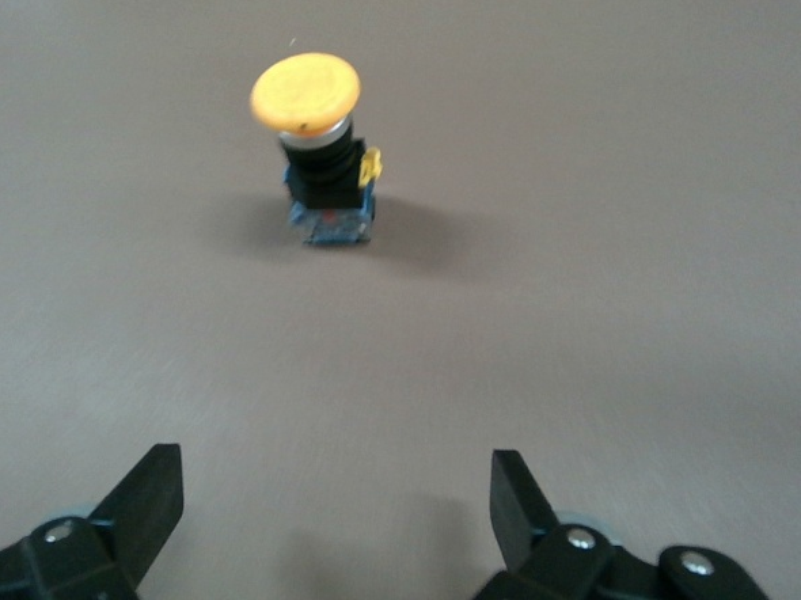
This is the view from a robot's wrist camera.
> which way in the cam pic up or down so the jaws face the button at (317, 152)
up
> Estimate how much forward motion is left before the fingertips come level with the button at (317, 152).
4 cm
